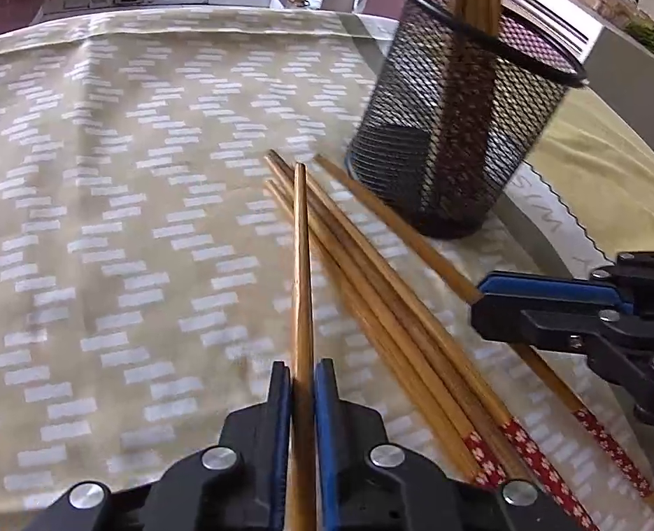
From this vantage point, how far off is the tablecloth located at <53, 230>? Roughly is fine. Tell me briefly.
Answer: It's 14 centimeters away.
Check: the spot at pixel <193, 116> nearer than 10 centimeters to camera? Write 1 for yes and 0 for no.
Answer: 0
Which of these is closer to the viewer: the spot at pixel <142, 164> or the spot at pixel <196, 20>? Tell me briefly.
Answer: The spot at pixel <142, 164>, by the look of it.
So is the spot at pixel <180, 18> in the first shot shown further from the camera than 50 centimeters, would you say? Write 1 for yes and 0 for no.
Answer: 0
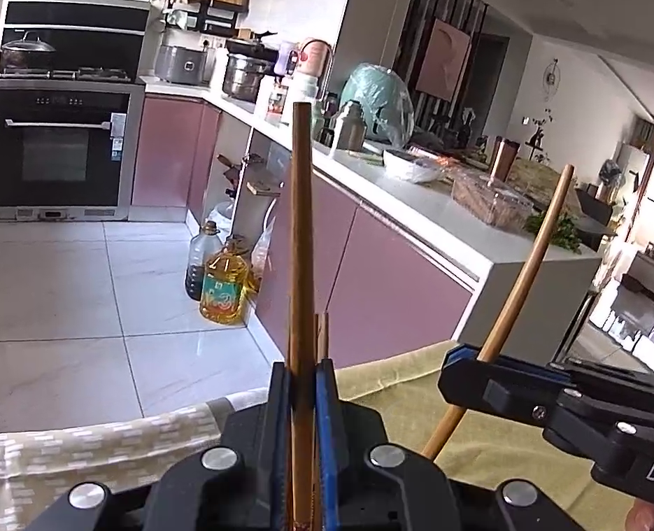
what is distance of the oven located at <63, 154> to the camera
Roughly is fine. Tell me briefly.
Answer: It's roughly 190 centimeters from the lens.
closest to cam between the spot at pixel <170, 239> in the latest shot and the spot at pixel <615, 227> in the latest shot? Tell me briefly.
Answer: Pretty sure it's the spot at pixel <170, 239> in the latest shot.
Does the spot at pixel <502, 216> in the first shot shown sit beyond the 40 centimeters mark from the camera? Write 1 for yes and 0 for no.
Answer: 0
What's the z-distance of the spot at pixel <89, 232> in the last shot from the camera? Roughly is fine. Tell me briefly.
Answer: It's roughly 206 centimeters from the lens.
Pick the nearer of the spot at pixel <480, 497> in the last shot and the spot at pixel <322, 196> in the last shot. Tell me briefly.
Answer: It looks like the spot at pixel <480, 497> in the last shot is nearer.
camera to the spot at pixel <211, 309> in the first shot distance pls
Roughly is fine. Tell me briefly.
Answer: 15 centimeters from the camera.
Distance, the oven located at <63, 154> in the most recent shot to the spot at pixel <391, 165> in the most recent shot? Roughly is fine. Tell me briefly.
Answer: They're about 174 centimeters apart.
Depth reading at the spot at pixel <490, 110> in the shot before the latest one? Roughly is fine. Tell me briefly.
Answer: Maybe 15 centimeters.
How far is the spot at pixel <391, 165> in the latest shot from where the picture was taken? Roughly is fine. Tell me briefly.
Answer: Somewhere near 117 centimeters.
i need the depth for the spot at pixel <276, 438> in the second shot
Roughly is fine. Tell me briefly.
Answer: Maybe 9 centimeters.
